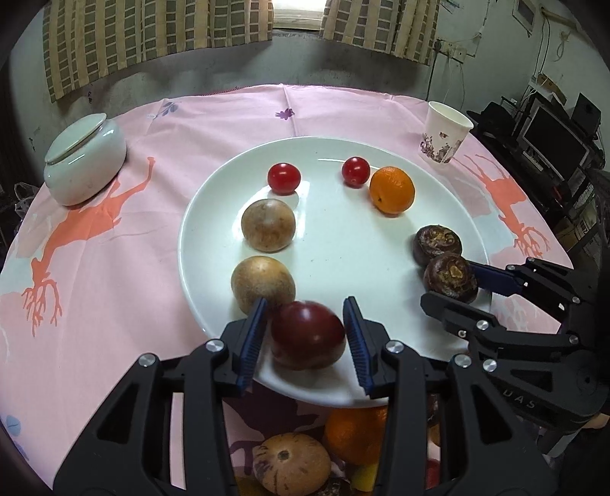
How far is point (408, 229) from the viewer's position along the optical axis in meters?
0.210

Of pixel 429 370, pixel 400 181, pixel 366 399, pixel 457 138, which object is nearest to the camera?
pixel 429 370

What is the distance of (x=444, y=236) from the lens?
0.567 ft

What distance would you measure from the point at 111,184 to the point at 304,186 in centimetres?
24.8

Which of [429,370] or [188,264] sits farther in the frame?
[188,264]

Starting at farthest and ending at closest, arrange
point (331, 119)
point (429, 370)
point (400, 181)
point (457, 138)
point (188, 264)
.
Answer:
point (331, 119) → point (457, 138) → point (400, 181) → point (188, 264) → point (429, 370)

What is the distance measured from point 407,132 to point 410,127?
0.089 feet

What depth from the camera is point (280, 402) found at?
4.74 inches

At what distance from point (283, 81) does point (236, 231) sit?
830 mm

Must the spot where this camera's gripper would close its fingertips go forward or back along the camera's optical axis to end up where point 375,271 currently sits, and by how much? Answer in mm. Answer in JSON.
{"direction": "forward", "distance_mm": 50}

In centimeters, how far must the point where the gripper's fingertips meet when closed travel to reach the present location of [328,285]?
4.2

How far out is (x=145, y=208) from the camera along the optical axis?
0.200 meters

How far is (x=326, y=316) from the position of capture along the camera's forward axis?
0.106m

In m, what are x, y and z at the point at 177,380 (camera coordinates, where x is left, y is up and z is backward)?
(0.045, -0.049, -0.063)

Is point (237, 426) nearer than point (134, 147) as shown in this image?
Yes

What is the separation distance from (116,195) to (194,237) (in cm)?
15.8

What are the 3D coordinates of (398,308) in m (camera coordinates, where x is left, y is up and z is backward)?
(-0.071, -0.050, -0.161)

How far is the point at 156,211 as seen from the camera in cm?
20.0

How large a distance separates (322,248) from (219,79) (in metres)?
0.851

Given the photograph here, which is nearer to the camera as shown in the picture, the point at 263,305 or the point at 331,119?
the point at 263,305

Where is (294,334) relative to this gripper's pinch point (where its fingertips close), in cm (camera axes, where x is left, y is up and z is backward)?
(0.4, -0.7, 3.0)

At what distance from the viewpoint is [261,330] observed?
104 mm

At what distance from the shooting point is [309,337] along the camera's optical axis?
3.90 inches

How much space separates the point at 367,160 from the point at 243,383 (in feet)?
0.807

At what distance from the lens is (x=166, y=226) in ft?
0.626

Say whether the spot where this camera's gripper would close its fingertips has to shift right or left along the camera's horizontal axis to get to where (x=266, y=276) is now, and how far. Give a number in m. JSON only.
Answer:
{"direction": "left", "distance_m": 0.022}

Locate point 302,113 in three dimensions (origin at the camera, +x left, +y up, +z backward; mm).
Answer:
(3, 202, -329)
